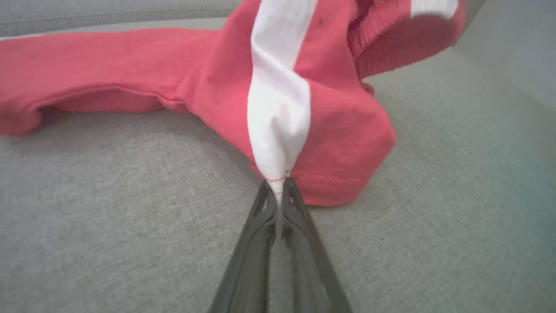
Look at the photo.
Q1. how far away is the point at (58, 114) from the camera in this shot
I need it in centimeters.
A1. The depth is 12.7 cm.

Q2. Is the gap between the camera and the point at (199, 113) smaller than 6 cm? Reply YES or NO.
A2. NO

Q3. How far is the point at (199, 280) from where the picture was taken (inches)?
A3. Estimated at 3.6 in.

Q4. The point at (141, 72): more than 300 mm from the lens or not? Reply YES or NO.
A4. NO

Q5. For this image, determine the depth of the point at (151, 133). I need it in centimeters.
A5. The point at (151, 133) sits about 13.1 cm away.

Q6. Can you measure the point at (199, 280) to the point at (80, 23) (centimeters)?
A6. It comes to 47.2 cm.

